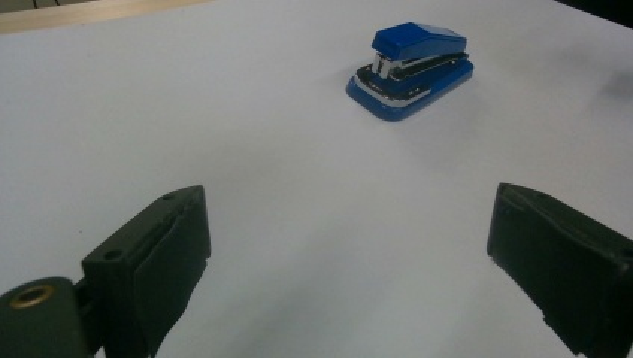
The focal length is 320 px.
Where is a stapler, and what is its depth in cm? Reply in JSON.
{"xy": [420, 66], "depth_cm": 26.5}
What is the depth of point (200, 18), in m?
0.330
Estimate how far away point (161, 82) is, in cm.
25.3
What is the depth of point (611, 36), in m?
0.435
